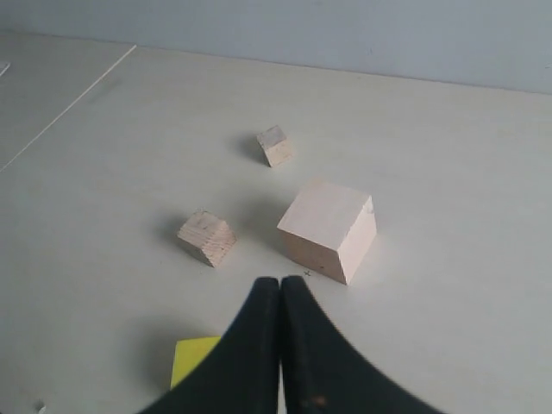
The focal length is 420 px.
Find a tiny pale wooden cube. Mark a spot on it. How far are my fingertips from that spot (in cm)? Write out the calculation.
Where the fingertips would meet: at (279, 309), depth ≈ 12.0 cm
Tiny pale wooden cube: at (274, 144), depth ≈ 63.1 cm
Ahead = object depth - fingertip depth = 63.1 - 12.0 = 51.1 cm
Right of the fingertips ≈ -0.1 cm
Down from the fingertips ≈ -10.2 cm
Total distance = √(ahead² + right² + down²) = √(51.1² + (-0.1)² + (-10.2)²) = 52.1 cm
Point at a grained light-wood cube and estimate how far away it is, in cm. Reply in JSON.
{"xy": [326, 228], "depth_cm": 46.2}
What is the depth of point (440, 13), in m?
0.601
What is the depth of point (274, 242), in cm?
56.5
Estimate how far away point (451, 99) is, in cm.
65.0
